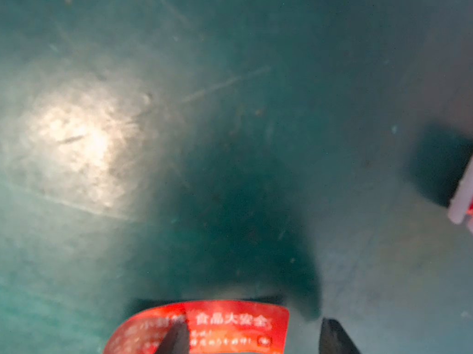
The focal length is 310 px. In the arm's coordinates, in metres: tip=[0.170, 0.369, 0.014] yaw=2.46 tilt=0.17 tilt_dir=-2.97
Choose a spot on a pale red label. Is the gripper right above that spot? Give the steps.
Pale red label: pixel (231, 326)
Spot straight below the gripper: (250, 343)
Error right in the image ~ -0.006 m
Error up in the image ~ 0.007 m
Image right, in the arm's axes = (cos(yaw), sin(yaw)) = (cos(2.46), sin(2.46)) = (-0.777, 0.630)
Image up, in the arm's axes = (-sin(yaw), cos(yaw)) = (-0.630, -0.777)
Move = error right * image right + error up * image up = -0.006 * (-0.777, 0.630) + 0.007 * (-0.630, -0.777) = (0.000, -0.009) m
Target = tip + move = (0.170, 0.369) + (0.000, -0.009) = (0.170, 0.360) m
Distance to move = sqrt(0.000**2 + (-0.009)**2) = 0.009 m
Lined up (within 0.02 m)? 0.009 < 0.02, so yes
